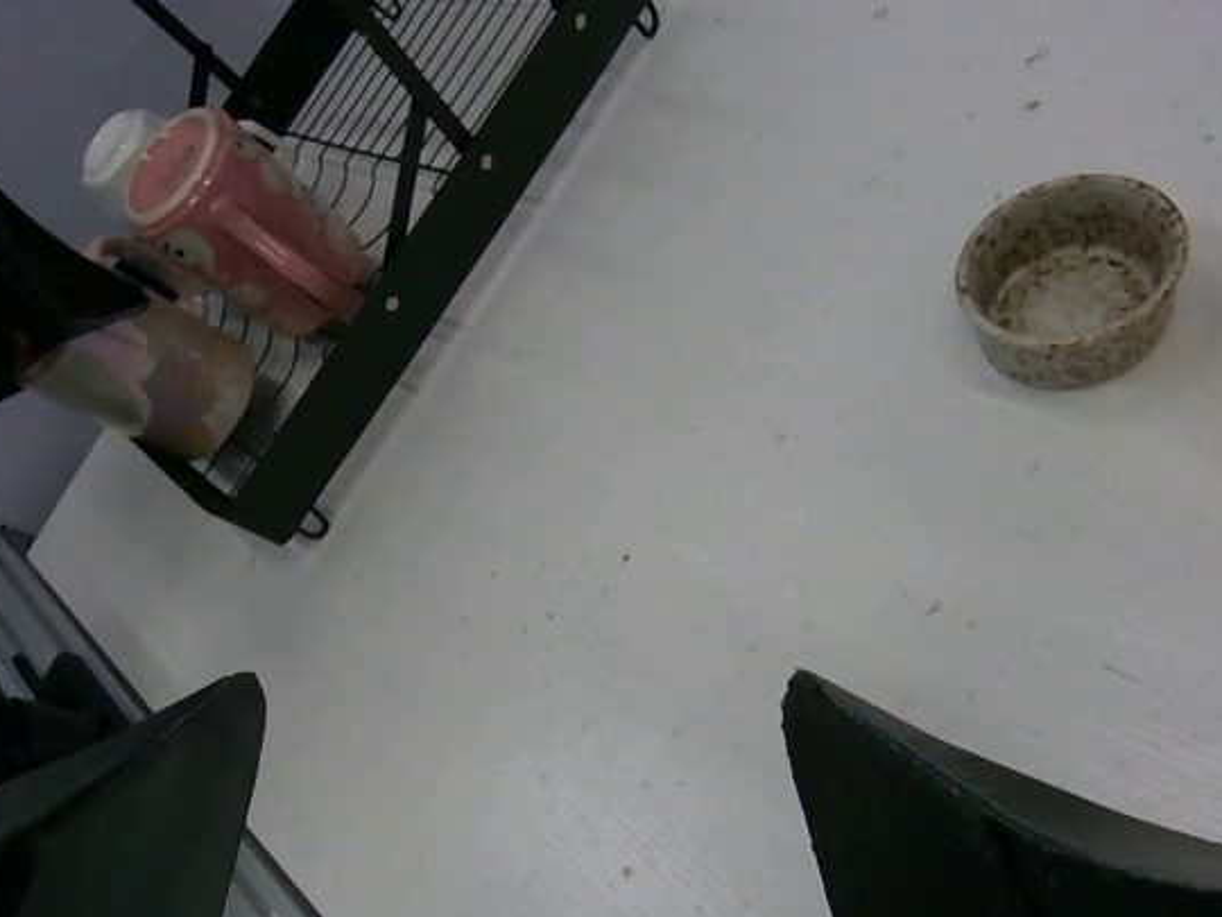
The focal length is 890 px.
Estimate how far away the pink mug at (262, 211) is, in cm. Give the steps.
True span ~ 7.7 cm
Endpoints: (215, 280), (291, 170)
Apparent span = sqrt((291 - 215)**2 + (280 - 170)**2) = 134 px
Depth = focal length * true span / apparent span = 890 * 7.7 / 134 = 51.1 cm
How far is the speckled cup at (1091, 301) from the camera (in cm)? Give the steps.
True span ~ 7.6 cm
Endpoints: (1034, 187), (1125, 369)
Apparent span = sqrt((1125 - 1034)**2 + (369 - 187)**2) = 203 px
Depth = focal length * true span / apparent span = 890 * 7.6 / 203 = 33.3 cm
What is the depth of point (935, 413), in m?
0.360
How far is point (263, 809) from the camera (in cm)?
48.4
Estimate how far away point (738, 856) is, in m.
0.342
